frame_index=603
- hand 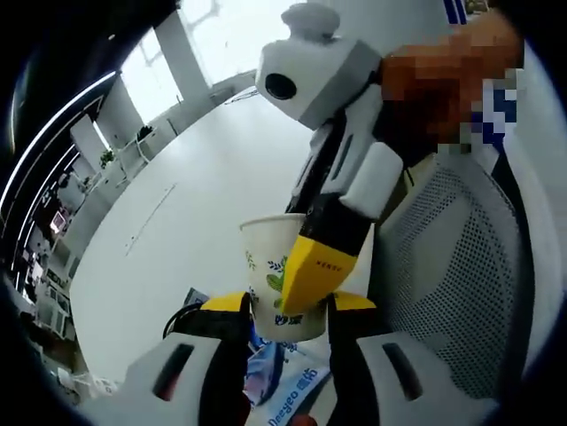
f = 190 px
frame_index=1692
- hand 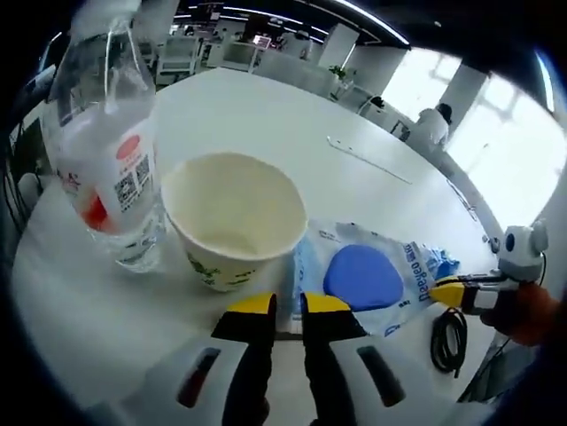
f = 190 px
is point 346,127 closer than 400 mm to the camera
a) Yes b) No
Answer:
b
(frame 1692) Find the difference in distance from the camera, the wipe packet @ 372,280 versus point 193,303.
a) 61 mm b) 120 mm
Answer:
a
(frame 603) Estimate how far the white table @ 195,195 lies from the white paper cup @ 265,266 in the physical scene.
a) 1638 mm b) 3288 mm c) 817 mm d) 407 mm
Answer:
d
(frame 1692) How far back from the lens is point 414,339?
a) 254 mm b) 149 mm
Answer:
b
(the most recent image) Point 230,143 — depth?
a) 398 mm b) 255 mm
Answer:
b
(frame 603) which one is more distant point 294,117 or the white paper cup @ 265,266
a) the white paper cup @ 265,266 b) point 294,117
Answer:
b
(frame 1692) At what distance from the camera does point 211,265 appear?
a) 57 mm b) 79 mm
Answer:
b
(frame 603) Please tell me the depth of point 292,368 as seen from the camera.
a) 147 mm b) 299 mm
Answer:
a
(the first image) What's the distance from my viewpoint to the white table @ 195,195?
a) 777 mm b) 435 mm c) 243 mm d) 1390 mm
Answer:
b
